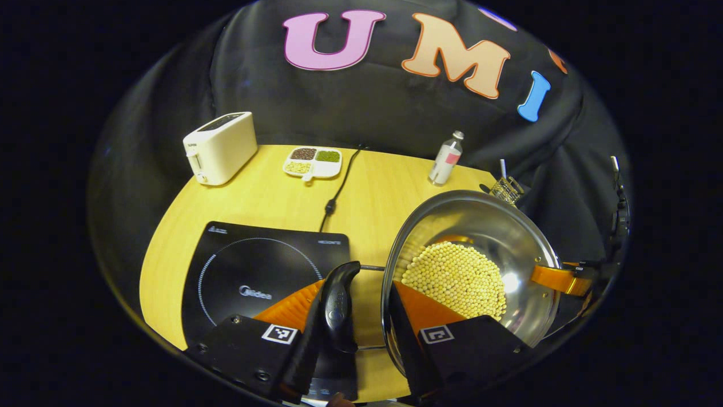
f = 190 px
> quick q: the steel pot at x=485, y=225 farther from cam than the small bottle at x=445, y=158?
no
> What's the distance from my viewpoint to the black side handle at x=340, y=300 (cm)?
10.2 centimetres or so.
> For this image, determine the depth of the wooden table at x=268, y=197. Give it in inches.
About 14.7 inches.
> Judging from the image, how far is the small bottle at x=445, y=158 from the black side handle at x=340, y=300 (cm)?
~45.9 centimetres
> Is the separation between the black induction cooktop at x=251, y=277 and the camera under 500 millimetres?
yes
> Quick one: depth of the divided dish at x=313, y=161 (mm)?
Its depth is about 459 millimetres.
